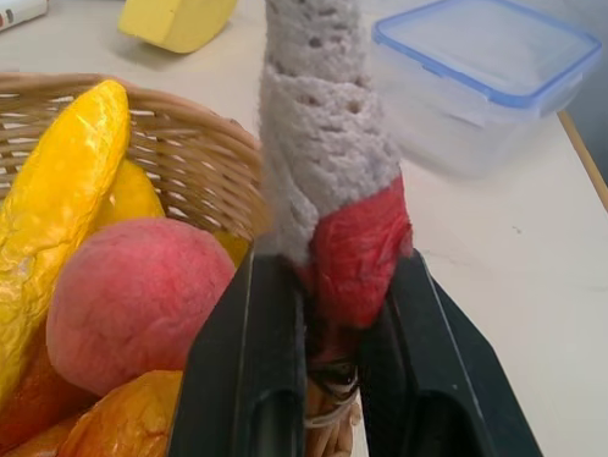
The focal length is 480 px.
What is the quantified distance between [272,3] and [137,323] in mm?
89

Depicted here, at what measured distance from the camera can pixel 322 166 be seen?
6.3cm

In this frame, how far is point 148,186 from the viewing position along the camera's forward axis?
0.187 m

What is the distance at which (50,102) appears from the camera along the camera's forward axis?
0.204m

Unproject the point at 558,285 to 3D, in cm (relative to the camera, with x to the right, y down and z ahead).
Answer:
(15.2, 3.4, 29.3)

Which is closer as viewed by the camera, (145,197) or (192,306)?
(192,306)

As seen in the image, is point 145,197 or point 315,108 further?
point 145,197

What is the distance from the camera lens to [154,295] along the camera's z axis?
0.125m

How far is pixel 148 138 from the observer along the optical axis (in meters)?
0.205

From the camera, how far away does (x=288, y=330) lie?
0.061m

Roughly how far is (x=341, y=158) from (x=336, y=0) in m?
0.021

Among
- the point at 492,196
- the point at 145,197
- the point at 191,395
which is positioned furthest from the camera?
the point at 492,196

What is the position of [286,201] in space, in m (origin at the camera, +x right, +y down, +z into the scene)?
(-0.002, -0.004, 0.066)

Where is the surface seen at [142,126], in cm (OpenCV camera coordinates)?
(-6.9, -4.4, 20.2)

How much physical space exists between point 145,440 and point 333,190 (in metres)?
0.073

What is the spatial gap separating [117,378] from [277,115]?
0.092 meters

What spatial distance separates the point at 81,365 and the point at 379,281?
0.316 feet

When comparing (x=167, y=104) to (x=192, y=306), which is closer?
(x=192, y=306)

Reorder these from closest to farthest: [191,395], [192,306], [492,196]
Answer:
[191,395]
[192,306]
[492,196]

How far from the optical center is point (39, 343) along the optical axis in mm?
145

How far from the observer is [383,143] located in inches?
2.59

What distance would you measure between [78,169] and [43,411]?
0.263ft

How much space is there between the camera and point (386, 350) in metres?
0.064
